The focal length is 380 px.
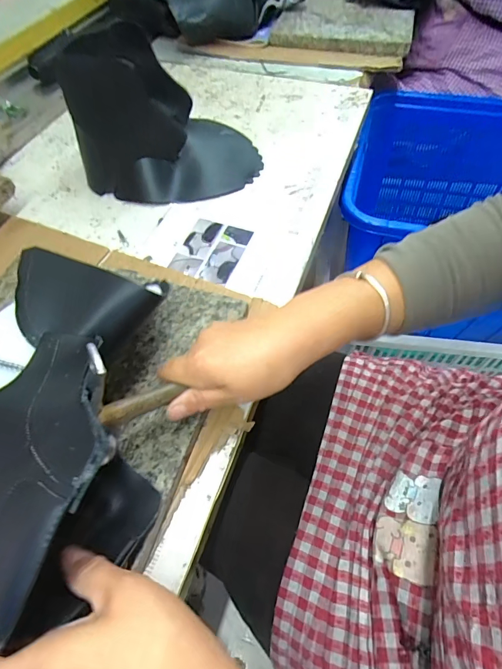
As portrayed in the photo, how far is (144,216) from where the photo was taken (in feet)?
1.787

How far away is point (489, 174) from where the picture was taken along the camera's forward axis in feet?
3.422

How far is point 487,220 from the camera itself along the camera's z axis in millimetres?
330

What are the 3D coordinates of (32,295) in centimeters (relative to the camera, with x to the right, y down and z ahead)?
(-17.4, -3.1, 30.3)

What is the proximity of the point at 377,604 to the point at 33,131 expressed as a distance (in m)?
0.847

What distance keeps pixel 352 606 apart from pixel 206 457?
0.622ft

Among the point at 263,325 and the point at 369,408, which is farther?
the point at 369,408

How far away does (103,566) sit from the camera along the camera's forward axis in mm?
249

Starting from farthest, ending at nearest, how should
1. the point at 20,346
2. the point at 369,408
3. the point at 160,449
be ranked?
the point at 369,408
the point at 160,449
the point at 20,346

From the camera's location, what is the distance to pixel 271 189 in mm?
574

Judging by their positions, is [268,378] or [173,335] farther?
[173,335]

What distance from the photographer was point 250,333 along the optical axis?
0.302 metres

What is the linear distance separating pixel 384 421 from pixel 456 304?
17.9 cm

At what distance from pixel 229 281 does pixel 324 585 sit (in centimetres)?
33.8

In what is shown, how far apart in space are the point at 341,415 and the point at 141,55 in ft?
1.787

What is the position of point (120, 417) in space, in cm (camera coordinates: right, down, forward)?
(-9.8, 6.2, 28.5)

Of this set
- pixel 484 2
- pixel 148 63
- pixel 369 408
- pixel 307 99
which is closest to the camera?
pixel 369 408

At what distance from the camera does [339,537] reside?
1.269 feet

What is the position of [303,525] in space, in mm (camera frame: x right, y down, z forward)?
(54, 199, 397)

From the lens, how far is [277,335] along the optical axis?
0.292 m

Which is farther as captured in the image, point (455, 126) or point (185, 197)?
point (455, 126)

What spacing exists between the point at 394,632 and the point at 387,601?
21mm

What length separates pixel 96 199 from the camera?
0.579 meters
